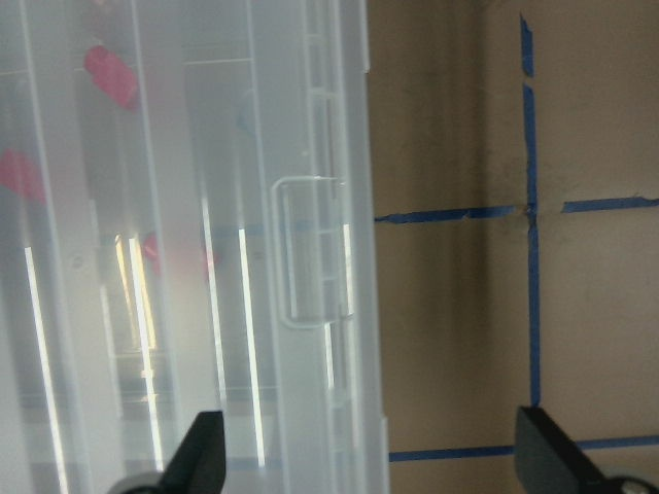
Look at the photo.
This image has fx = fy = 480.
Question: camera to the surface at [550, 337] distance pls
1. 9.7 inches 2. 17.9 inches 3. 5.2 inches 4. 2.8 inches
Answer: 2. 17.9 inches

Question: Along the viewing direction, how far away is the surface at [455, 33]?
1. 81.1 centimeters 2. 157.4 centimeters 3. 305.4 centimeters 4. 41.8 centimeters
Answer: 4. 41.8 centimeters

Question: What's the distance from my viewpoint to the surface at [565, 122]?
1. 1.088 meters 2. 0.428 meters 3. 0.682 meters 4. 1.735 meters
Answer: 2. 0.428 meters

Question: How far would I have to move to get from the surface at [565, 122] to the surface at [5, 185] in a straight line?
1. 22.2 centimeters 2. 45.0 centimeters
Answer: 2. 45.0 centimeters

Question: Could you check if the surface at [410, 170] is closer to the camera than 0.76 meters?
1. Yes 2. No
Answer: 1. Yes

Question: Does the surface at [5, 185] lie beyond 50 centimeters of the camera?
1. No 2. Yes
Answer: 1. No

